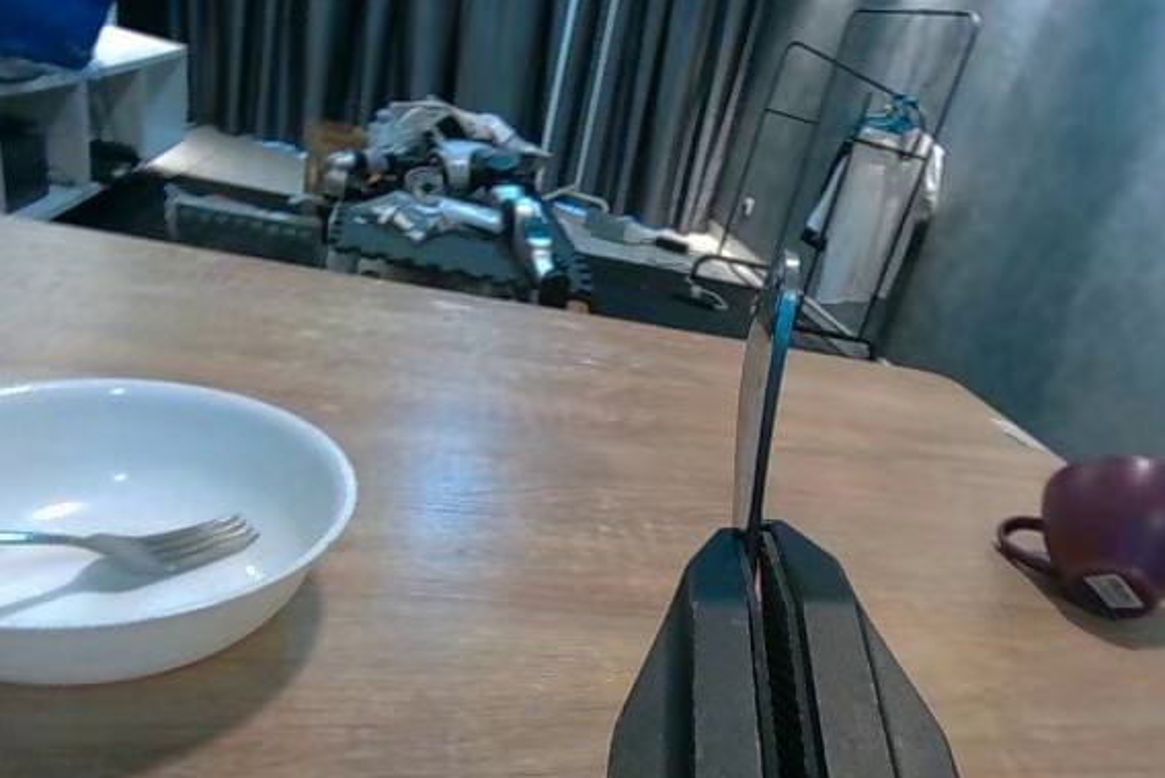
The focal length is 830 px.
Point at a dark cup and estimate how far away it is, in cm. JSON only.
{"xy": [1129, 526], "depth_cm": 45.5}
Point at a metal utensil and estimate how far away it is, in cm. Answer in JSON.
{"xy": [175, 551], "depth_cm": 30.5}
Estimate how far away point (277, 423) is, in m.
0.333
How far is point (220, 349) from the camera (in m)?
0.483
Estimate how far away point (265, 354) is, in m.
0.493
